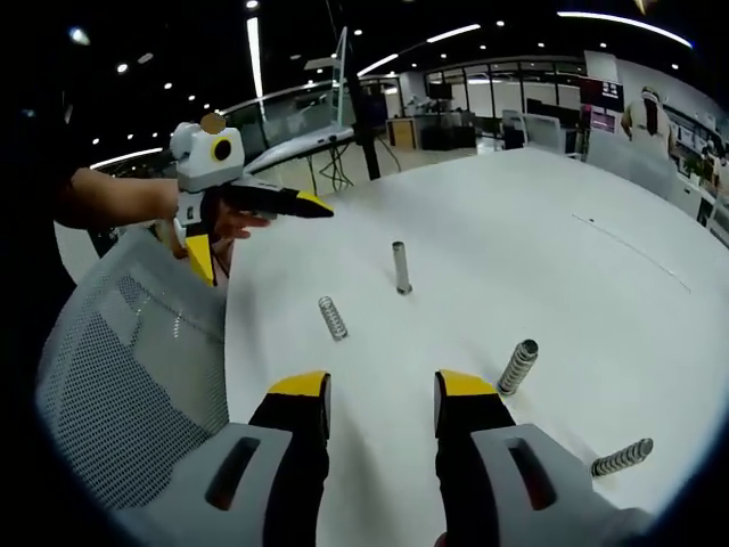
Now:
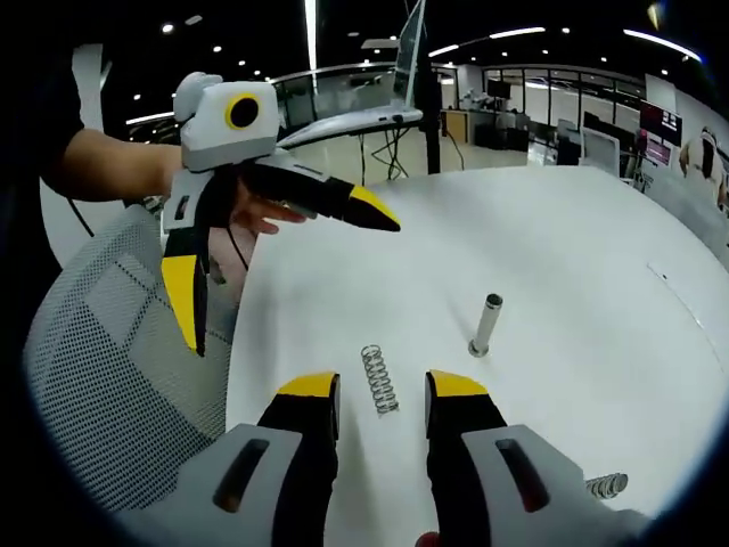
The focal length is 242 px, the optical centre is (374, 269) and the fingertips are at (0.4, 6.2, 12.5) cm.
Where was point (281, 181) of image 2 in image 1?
[251, 198]
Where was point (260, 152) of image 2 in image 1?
[233, 176]
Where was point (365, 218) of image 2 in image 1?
[309, 211]
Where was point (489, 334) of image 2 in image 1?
[407, 274]
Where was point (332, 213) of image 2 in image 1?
[287, 212]
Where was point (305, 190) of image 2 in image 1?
[267, 201]
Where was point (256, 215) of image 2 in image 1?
[233, 225]
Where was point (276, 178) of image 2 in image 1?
[246, 193]
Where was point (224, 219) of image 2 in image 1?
[214, 226]
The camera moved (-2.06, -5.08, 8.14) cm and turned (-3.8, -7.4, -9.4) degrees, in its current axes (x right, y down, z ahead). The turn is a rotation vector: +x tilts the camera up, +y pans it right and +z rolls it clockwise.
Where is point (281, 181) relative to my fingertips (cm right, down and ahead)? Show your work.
Match in image 1: (251, 198)
Lens distortion: too large to triangulate
Depth ≈ 17.3 cm
Right of the camera ≈ -7.3 cm
Down from the camera ≈ -6.9 cm
Offset = (right, down, depth) − fingertips = (-7.3, -6.9, 17.3) − (0.4, 6.2, 12.5) = (-7.7, -13.1, 4.8) cm
Between the fingers? no
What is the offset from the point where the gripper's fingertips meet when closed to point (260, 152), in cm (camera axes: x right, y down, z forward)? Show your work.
Match in image 1: (233, 176)
Lens distortion: too large to triangulate
Depth ≈ 15.9 cm
Right of the camera ≈ -9.0 cm
Down from the camera ≈ -9.2 cm
Offset = (right, down, depth) − fingertips = (-9.0, -9.2, 15.9) − (0.4, 6.2, 12.5) = (-9.4, -15.4, 3.4) cm
Between the fingers? no
